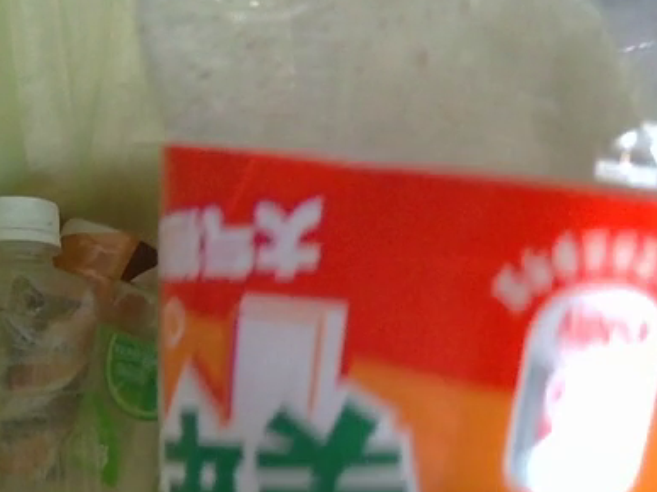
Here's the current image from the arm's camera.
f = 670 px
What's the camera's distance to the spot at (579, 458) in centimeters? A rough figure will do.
Around 5 centimeters
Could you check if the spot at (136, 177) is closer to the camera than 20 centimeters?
No
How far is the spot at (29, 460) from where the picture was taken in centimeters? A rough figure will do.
Around 33 centimeters
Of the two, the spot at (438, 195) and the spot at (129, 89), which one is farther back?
The spot at (129, 89)
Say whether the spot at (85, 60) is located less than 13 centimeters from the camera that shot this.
No
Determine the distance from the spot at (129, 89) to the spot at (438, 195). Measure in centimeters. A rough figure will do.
Around 27 centimeters
